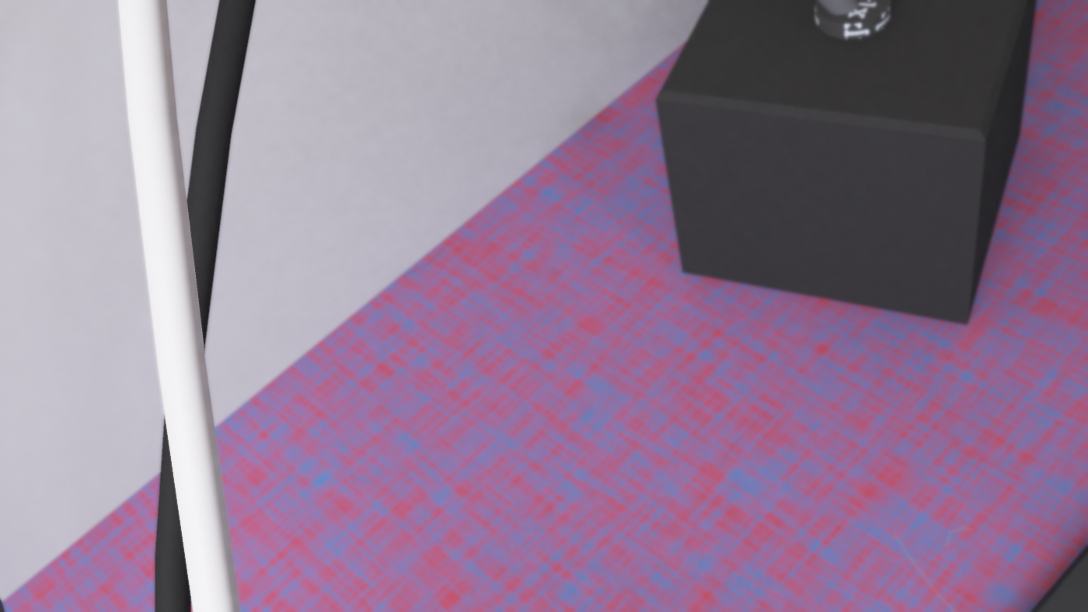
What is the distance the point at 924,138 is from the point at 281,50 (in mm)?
179

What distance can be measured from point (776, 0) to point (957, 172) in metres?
0.080

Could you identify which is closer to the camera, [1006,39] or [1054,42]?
[1006,39]

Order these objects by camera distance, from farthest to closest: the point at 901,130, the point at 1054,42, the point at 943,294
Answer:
1. the point at 1054,42
2. the point at 943,294
3. the point at 901,130

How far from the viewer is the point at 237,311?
0.388 m

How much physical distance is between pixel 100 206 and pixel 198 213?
0.175 metres

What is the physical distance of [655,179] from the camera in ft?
1.448

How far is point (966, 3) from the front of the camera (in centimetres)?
35.2

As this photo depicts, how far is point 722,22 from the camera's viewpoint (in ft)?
1.205

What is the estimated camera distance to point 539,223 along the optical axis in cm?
43.8

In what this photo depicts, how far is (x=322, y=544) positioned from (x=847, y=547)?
0.150m

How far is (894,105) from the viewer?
330mm

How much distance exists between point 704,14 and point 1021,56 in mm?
94

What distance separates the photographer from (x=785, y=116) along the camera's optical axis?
33.8cm

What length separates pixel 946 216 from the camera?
342mm

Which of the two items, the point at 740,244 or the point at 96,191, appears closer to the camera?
the point at 96,191

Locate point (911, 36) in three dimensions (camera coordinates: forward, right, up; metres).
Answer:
(0.347, 0.103, 0.075)

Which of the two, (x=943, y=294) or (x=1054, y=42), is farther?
(x=1054, y=42)

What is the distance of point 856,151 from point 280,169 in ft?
0.552

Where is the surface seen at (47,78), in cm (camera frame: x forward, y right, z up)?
(30.9, -12.3, 5.6)

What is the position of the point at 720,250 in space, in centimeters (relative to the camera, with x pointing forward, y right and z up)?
(39.1, 5.6, 1.7)

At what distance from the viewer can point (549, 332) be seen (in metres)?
0.403

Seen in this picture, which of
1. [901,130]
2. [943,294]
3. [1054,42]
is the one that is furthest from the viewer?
[1054,42]
